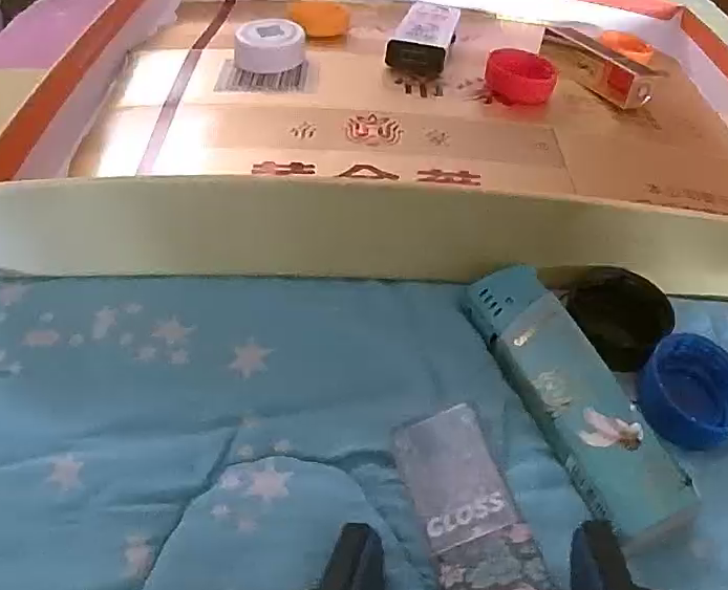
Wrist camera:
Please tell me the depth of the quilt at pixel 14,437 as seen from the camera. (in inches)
Estimated at 5.3 inches.
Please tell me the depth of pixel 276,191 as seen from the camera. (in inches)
Estimated at 6.1 inches.
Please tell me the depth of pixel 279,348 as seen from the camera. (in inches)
Estimated at 6.3 inches.
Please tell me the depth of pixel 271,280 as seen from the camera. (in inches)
Estimated at 7.0 inches.
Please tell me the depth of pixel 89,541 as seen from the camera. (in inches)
Estimated at 4.7 inches.
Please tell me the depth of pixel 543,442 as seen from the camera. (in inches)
Estimated at 5.7 inches.
